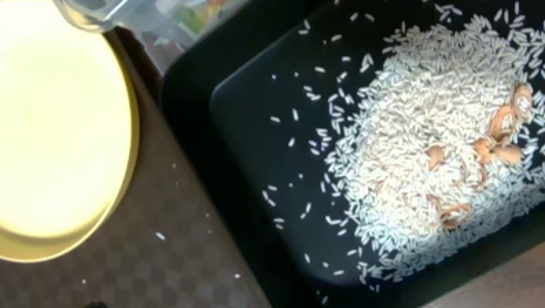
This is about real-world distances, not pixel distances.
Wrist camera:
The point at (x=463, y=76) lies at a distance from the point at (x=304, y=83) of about 0.09 m.
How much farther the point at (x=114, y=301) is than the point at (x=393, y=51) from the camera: 0.07 m.
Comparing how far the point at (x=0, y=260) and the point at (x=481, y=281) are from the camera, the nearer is the point at (x=481, y=281).
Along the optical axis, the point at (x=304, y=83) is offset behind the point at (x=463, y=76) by 0.04 m.
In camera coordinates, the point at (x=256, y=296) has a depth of 0.29 m.
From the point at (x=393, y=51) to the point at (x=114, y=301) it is 0.26 m.
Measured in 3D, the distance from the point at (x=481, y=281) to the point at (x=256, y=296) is 0.14 m.
